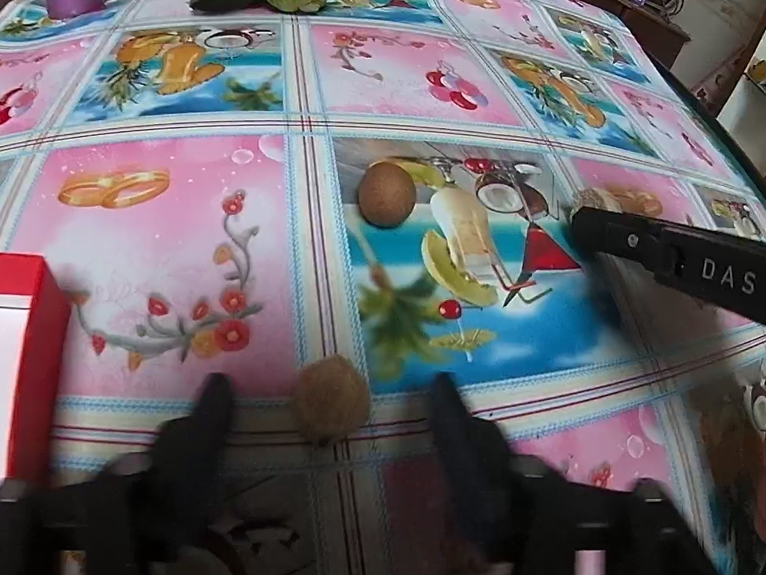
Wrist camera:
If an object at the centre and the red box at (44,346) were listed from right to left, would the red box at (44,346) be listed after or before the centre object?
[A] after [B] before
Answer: [A] after
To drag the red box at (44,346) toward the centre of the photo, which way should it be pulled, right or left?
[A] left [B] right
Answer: [B] right
